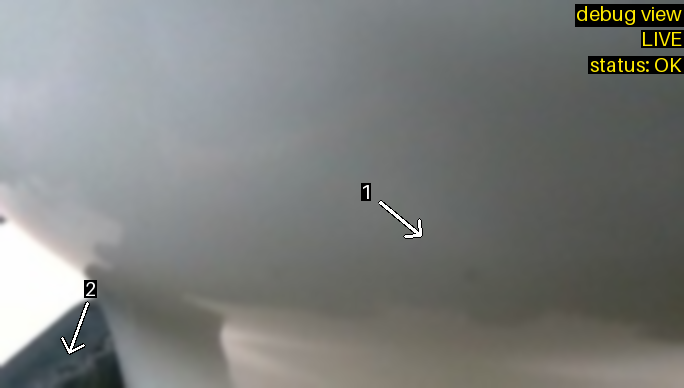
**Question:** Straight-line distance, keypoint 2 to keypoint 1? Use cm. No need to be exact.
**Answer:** 5 cm

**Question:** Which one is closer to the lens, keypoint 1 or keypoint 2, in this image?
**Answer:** keypoint 1

